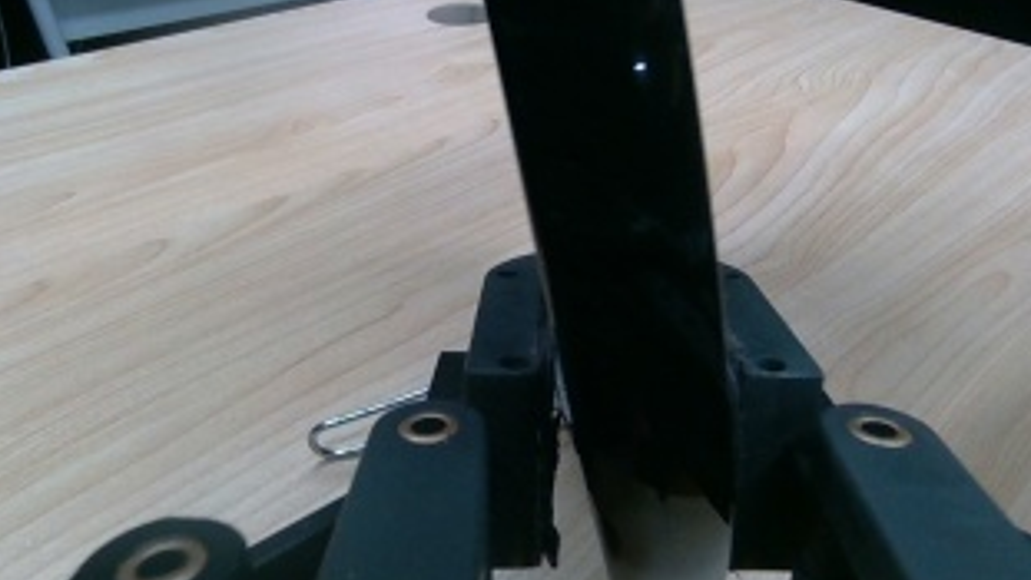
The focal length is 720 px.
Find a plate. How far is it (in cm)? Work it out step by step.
Position in the image: (601, 127)
Edges: (537, 252), (710, 219)
Size in pixels = √((710 − 537)² + (252 − 219)²) = 176 px
Physical size ≈ 1.6 cm
Depth = focal length × physical size ÷ size in pixels = 720 × 1.6 ÷ 176 = 6.5 cm
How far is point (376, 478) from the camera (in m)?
0.065
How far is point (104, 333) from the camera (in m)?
0.238
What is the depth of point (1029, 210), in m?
0.309
